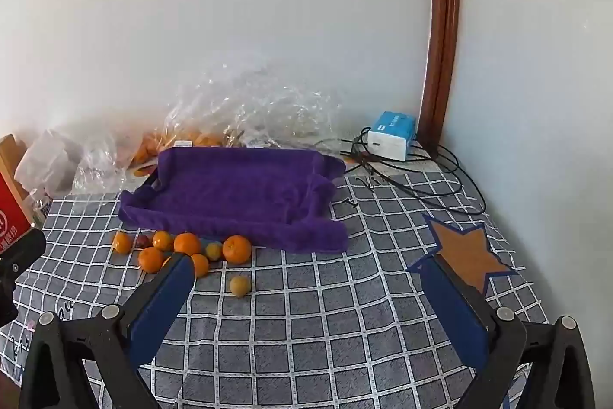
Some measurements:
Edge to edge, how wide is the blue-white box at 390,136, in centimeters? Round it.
I'd say 9 centimeters.
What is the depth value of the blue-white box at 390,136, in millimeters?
Its depth is about 544 millimeters.
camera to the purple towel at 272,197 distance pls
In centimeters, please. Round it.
46 centimeters or so.
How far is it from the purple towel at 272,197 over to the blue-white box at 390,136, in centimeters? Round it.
About 28 centimeters apart.
